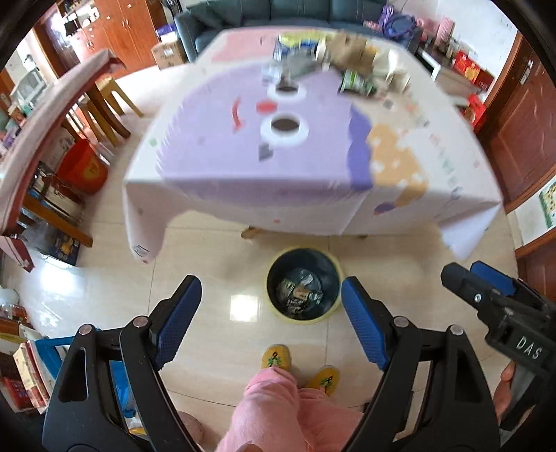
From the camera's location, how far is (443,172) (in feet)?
0.80

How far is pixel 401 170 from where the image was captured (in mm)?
246

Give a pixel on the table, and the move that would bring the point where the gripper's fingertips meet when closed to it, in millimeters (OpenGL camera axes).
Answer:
(312, 181), offset (47, 79, -114)

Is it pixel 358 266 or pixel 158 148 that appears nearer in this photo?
pixel 158 148

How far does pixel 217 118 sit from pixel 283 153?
0.419 ft

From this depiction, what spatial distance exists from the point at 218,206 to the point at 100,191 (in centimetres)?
135.6

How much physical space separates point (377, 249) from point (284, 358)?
59.6 cm

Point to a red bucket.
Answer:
(83, 167)

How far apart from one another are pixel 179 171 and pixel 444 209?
0.39 metres

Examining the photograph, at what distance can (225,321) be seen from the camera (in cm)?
78.2

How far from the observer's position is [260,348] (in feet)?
2.41

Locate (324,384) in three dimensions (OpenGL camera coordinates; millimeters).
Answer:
(186, -592, -591)

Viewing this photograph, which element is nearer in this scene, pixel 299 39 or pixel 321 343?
pixel 299 39

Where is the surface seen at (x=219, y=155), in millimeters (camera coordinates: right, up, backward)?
(-69, 83, -265)

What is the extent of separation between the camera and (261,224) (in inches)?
13.81

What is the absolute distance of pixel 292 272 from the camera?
0.80 m

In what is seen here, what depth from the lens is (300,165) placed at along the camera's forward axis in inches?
9.96

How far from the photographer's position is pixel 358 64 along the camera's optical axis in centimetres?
29.6

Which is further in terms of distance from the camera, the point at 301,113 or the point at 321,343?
the point at 321,343
